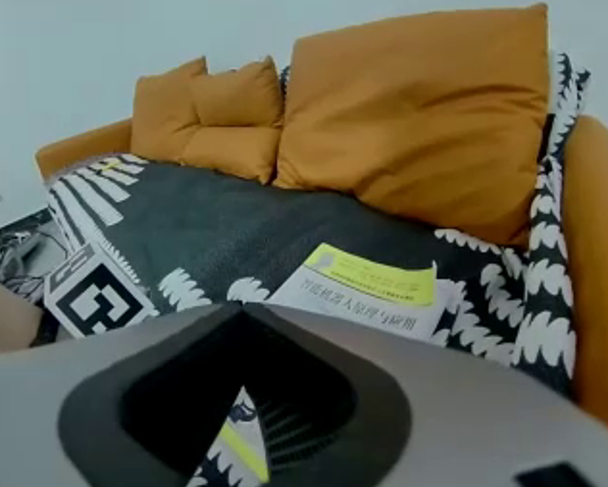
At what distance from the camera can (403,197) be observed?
1.582 feet

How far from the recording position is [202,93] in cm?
77.4

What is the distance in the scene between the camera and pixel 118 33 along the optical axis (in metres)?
1.100

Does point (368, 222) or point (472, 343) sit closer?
point (472, 343)

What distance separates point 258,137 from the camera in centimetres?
70.9

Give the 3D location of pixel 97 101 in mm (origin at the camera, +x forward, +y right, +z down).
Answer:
(1393, -1308, -854)

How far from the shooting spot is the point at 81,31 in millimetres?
1129

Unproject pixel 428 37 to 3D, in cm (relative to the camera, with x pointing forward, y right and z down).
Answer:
(40.2, 22.6, -32.6)

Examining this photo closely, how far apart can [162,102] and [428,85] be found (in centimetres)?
91.6

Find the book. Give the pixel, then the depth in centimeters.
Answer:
(368, 285), 36.4 centimeters

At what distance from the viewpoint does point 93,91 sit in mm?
1347

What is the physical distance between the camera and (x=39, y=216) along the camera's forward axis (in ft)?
4.326

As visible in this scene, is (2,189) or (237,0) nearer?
(237,0)

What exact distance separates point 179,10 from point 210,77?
45.5 cm

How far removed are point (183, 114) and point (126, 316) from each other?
0.861 metres

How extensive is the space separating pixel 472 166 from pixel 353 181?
0.662 feet

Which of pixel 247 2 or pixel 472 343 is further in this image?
pixel 247 2

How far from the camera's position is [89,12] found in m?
1.098
